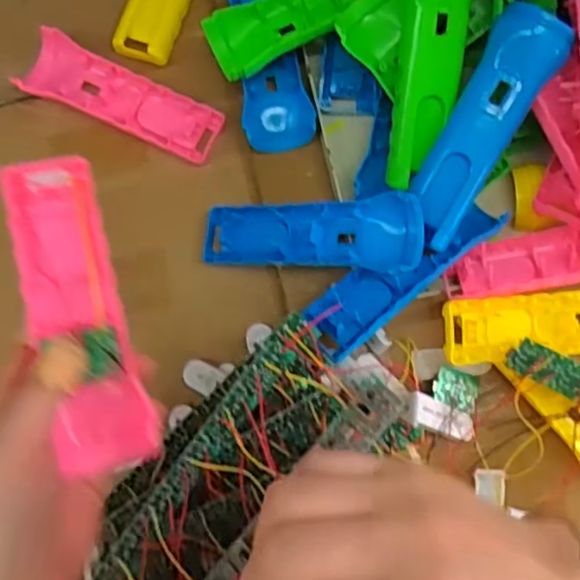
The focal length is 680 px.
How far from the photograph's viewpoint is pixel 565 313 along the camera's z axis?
0.46 meters

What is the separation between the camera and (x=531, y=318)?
45.3cm

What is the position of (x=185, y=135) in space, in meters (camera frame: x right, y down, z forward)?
(-0.076, -0.114, 0.500)

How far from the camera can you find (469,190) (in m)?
0.43

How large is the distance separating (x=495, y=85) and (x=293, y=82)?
5.76 inches

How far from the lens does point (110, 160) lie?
0.52 metres

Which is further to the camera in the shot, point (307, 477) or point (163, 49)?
point (163, 49)

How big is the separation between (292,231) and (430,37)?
5.98 inches

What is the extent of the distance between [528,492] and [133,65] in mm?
426

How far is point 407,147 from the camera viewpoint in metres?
0.44

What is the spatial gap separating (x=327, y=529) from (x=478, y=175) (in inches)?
11.04

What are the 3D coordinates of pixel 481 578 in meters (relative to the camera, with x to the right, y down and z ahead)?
(0.058, 0.088, 0.204)

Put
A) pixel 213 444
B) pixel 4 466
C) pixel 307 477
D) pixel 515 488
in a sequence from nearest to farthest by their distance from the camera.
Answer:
pixel 307 477, pixel 4 466, pixel 213 444, pixel 515 488

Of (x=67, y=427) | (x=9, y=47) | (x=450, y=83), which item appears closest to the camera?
(x=67, y=427)

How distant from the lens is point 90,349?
0.32 m

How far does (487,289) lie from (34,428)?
0.29m

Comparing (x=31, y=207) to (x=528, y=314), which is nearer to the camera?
(x=31, y=207)

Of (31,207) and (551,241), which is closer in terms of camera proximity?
(31,207)

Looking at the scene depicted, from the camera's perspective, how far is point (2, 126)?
20.39 inches

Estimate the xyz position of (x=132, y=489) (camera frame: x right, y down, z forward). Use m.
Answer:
(-0.097, 0.123, 0.421)

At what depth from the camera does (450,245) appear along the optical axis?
17.52 inches

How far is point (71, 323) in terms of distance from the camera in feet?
1.09
